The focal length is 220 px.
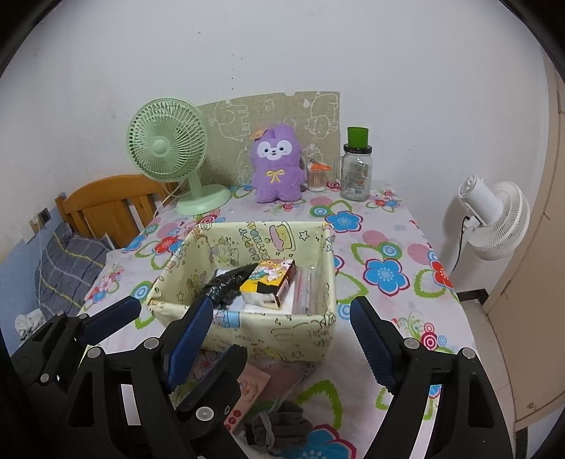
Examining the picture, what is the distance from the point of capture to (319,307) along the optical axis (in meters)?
0.225

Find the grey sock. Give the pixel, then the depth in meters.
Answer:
[279, 427], 0.145 meters

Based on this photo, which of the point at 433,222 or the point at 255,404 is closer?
the point at 255,404

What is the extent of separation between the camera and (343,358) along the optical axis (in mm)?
227

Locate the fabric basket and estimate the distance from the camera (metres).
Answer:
(244, 328), 0.186 metres

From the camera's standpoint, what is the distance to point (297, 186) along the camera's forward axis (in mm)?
550

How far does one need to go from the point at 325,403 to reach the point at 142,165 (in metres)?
0.597

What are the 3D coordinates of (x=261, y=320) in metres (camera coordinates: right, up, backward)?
(-0.016, -0.066, -0.176)

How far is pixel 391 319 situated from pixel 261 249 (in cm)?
21.2

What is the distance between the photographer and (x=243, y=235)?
308 millimetres

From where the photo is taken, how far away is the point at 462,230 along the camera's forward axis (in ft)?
1.709

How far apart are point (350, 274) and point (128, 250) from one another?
1.680 feet

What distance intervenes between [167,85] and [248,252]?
2.064 ft

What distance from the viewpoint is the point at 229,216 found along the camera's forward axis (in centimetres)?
52.8

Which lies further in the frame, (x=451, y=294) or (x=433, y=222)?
(x=433, y=222)

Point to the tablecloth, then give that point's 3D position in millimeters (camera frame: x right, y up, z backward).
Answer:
(388, 247), at (206, -11, -379)

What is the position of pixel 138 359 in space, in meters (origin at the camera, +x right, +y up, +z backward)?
(-0.055, -0.046, -0.062)

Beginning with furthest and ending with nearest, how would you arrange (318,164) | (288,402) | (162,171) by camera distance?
(318,164), (162,171), (288,402)

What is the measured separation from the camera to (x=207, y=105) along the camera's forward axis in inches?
21.35

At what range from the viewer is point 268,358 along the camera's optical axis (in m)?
0.229
